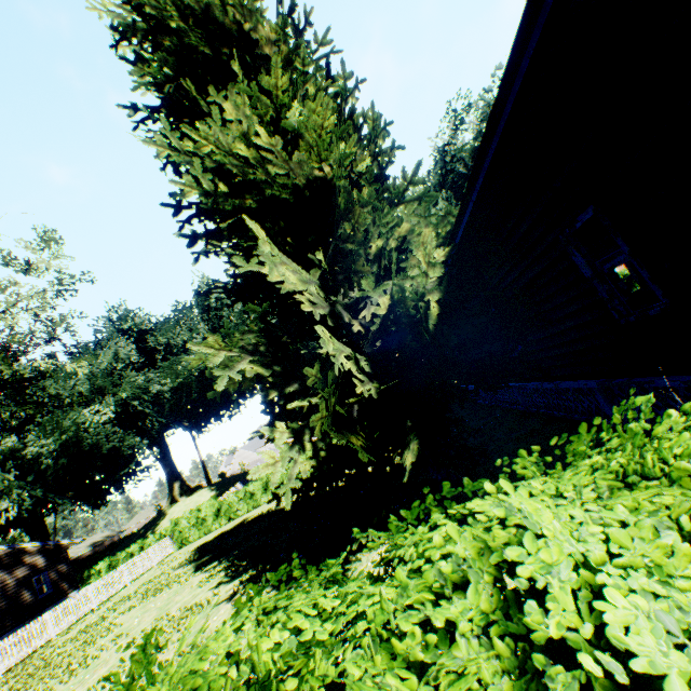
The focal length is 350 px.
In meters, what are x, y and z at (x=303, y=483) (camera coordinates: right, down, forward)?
(-1.08, 3.57, 8.97)

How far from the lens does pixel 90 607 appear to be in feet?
65.7

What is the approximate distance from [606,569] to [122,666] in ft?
40.1

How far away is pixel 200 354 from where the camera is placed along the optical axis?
8.59 metres

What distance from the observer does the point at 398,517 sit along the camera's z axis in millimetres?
8500

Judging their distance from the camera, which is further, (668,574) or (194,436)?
(194,436)

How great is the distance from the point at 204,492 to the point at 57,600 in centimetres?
2267

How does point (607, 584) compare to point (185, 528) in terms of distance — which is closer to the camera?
point (607, 584)

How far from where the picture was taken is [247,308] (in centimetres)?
673

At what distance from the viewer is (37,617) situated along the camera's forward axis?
25.3 m

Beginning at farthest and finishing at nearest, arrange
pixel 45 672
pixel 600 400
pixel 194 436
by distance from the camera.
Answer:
pixel 194 436, pixel 45 672, pixel 600 400

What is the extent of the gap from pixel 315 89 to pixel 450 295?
304 inches

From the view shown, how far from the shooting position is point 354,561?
7.31 metres

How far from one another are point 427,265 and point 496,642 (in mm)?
5201

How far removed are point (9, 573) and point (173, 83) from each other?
114 ft

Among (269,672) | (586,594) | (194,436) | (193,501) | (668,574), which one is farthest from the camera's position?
(194,436)

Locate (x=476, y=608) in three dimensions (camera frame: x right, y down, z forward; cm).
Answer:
(46, 92, 121)

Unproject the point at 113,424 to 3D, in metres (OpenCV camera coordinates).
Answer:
(-25.77, 8.83, 38.44)

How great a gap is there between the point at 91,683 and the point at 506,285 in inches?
558

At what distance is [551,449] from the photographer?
299 inches

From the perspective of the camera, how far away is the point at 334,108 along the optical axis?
9945mm

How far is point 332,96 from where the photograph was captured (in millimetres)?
9875

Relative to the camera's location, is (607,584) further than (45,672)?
No
